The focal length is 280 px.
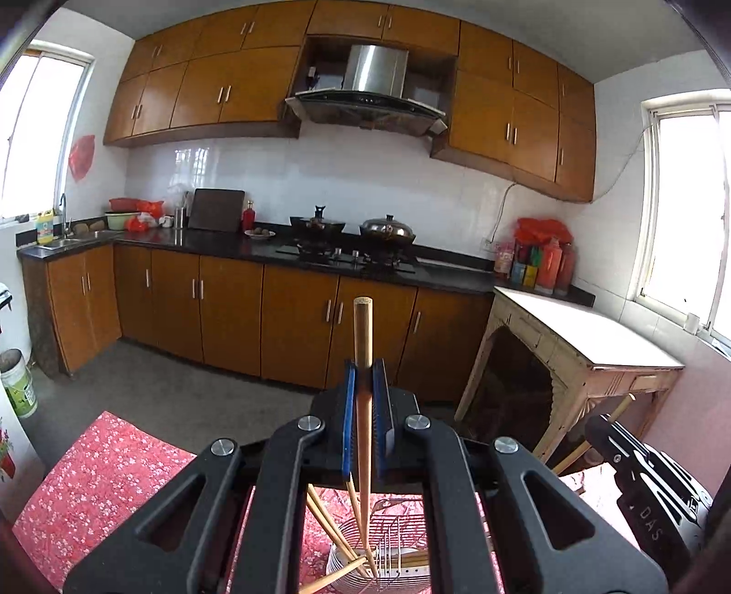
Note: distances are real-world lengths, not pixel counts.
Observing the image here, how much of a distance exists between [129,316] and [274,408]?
1168mm

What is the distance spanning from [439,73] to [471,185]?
812mm

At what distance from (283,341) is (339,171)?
42.64 inches

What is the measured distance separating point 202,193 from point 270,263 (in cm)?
94.8

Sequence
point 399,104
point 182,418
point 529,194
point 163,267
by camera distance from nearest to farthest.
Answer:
point 182,418 → point 399,104 → point 163,267 → point 529,194

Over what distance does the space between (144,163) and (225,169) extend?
34.15 inches

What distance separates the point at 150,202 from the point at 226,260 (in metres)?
1.090

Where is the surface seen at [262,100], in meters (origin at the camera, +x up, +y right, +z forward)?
(1.071, -0.562, 1.194)

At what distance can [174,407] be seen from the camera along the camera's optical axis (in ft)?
3.615

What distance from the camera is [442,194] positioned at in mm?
1700

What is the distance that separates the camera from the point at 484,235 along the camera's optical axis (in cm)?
177.3

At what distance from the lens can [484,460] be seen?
0.221ft

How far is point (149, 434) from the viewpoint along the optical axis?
0.880m

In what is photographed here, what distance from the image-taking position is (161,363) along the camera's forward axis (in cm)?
138.5

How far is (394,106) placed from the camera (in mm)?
1166

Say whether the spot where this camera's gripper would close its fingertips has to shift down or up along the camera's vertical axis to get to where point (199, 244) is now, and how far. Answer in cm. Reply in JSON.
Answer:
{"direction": "up", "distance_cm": 31.8}

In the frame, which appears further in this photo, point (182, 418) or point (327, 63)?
point (327, 63)

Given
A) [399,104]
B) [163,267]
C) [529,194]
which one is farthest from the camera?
[529,194]

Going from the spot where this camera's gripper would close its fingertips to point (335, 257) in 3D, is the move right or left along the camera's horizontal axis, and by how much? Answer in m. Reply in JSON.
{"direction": "left", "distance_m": 0.146}

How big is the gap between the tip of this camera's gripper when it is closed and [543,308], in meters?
1.172

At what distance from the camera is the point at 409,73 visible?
1440 millimetres

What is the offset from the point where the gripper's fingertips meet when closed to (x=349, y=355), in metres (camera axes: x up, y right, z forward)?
(-0.265, -0.079, 1.284)

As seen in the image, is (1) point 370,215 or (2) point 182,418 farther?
(1) point 370,215

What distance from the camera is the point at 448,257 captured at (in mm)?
1807

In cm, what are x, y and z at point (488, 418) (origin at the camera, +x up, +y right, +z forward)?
(-56.7, 57.5, 114.0)

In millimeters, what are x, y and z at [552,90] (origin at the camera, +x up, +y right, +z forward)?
(1316, 1196, 1119)
